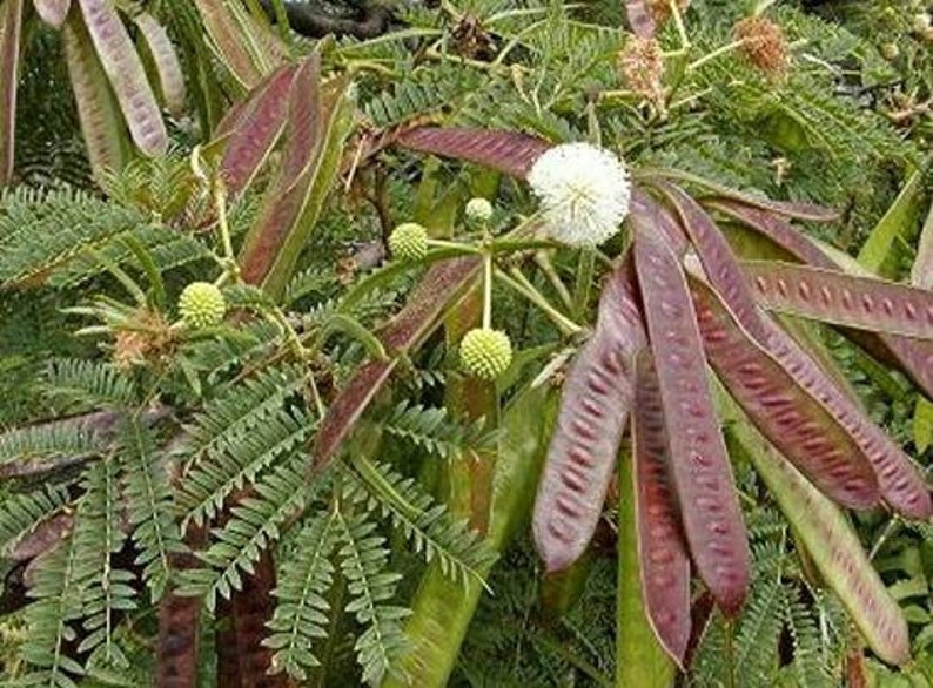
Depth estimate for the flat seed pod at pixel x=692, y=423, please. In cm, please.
68.1
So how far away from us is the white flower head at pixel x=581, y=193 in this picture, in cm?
72.1
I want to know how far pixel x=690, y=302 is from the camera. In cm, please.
70.4
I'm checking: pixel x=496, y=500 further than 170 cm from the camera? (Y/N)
N.
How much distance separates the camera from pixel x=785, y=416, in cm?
70.4
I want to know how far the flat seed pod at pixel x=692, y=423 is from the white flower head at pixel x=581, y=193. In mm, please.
81
